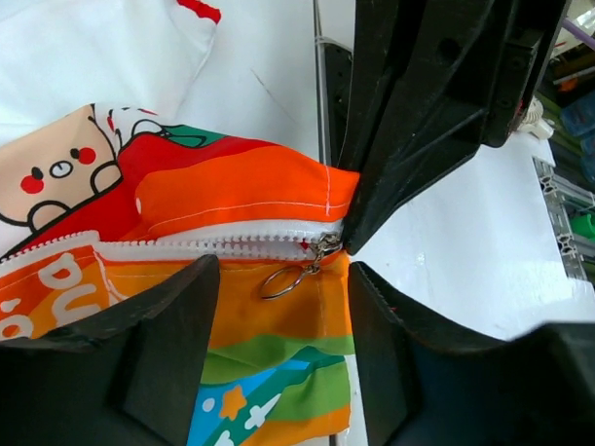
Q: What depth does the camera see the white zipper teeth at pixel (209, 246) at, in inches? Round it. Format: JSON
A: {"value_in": 6}
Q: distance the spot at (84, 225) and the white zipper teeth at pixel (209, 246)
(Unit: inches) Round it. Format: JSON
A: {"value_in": 6}
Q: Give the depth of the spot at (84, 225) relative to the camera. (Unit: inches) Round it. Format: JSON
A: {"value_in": 10}
